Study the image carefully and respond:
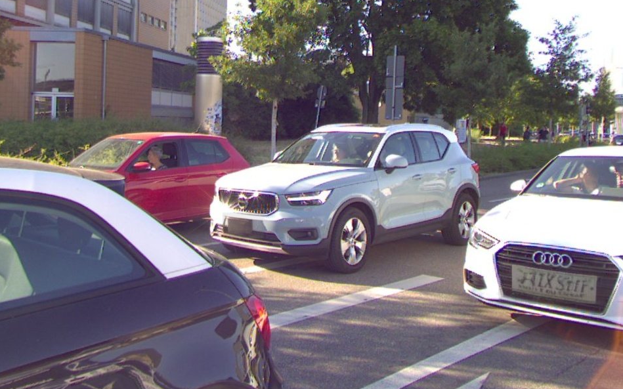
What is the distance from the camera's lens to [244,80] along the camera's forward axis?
15045 mm

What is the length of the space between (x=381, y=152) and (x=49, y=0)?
40.7m

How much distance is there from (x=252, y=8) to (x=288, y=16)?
3.09ft

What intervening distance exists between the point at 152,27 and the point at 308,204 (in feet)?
188

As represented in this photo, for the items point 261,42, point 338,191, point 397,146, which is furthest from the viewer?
point 261,42

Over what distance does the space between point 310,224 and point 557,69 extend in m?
30.2

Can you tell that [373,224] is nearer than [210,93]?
Yes

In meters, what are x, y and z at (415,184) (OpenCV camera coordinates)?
(1.25, -0.14, 8.30)

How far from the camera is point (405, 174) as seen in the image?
811cm

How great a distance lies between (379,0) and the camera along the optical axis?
36.9 meters

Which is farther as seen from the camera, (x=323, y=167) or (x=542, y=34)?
(x=542, y=34)

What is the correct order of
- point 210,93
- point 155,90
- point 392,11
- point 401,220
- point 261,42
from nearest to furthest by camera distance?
point 401,220 → point 261,42 → point 210,93 → point 155,90 → point 392,11

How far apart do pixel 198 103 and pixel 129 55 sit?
365 inches

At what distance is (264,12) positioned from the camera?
49.4 feet

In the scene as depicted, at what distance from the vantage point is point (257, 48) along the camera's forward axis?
1487cm

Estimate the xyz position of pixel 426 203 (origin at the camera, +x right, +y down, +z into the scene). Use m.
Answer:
(1.42, 0.10, 8.62)

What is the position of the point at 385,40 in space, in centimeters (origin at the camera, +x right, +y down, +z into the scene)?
(361, -729, 3250)

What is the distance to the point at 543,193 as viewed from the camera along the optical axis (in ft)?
20.3

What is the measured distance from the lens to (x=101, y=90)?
27.2m

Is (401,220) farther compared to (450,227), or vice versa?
(450,227)

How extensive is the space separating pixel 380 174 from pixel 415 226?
1.02 metres

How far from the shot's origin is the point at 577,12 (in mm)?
33784

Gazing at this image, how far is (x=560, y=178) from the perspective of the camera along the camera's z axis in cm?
725
